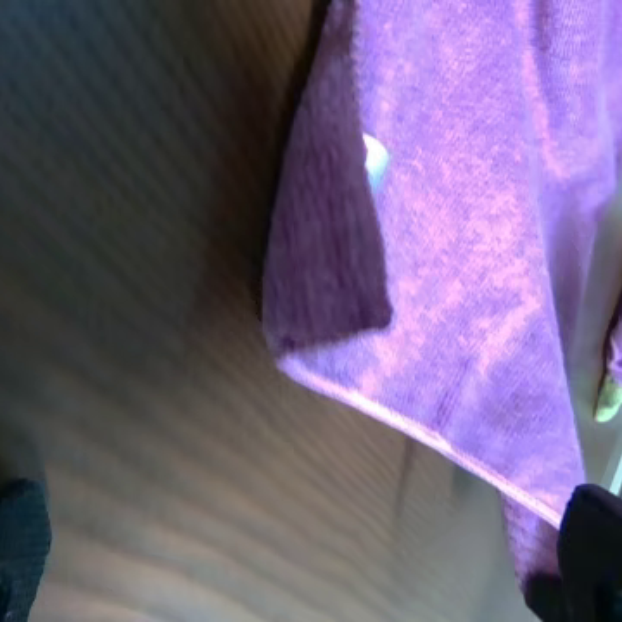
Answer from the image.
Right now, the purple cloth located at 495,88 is 5.6 inches from the gripper tips.
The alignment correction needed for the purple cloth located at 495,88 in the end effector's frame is 2.4 inches right and 2.3 inches up.
